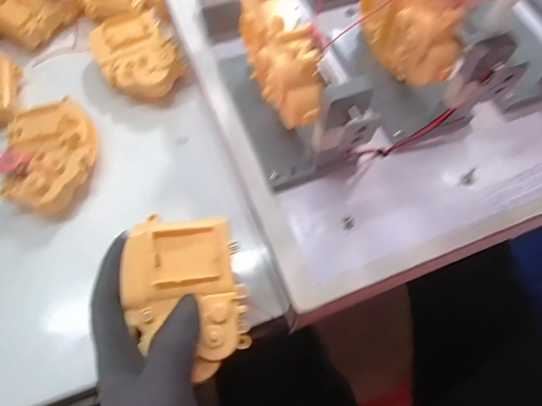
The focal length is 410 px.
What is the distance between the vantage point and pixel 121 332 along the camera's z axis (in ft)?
0.801

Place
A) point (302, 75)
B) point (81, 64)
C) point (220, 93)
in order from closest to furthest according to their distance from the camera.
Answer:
point (302, 75) < point (220, 93) < point (81, 64)

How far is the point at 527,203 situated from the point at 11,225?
0.404 metres

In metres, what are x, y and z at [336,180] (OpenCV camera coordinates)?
(0.047, -0.016, 0.288)

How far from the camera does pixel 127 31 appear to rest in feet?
1.300

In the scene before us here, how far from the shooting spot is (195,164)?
377 millimetres

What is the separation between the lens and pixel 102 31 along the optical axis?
0.397 meters

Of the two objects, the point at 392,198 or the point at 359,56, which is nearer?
the point at 392,198

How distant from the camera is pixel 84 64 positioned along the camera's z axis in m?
0.418

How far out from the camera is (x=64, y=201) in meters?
0.335

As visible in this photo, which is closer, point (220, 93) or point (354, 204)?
point (354, 204)

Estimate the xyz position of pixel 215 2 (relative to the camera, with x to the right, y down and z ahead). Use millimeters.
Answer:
(-44, -157, 319)

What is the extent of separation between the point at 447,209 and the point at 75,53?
38.8 centimetres

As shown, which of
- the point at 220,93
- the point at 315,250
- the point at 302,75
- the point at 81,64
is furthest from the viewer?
the point at 81,64

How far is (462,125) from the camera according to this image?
0.307 m

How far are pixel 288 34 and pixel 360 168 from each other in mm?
109

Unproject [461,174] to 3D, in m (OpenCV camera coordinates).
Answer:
(0.140, -0.021, 0.294)

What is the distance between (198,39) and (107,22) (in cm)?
12.5

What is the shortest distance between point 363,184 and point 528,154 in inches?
5.27

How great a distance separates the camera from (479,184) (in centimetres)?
29.2

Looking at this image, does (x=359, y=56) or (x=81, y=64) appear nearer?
(x=359, y=56)

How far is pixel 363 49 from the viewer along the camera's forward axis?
331mm

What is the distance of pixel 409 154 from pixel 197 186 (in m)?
0.184
